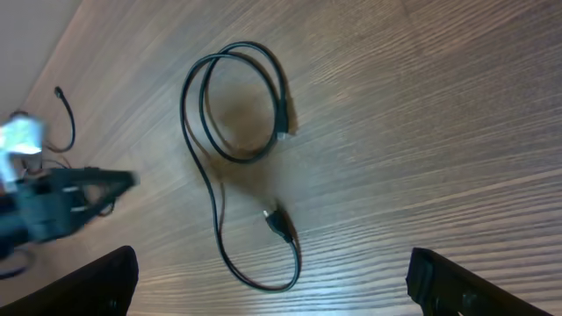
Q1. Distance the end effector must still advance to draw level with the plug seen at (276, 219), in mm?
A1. 222 mm

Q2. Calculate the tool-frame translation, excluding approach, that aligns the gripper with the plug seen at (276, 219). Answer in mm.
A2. left: 4 mm / down: 148 mm

